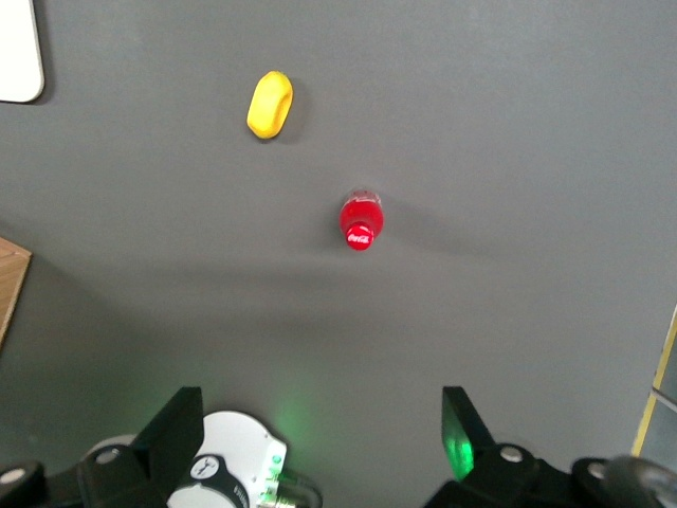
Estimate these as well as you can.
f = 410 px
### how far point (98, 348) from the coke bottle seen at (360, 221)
519 millimeters

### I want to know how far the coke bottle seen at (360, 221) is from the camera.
412 millimeters

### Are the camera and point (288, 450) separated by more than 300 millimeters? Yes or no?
yes

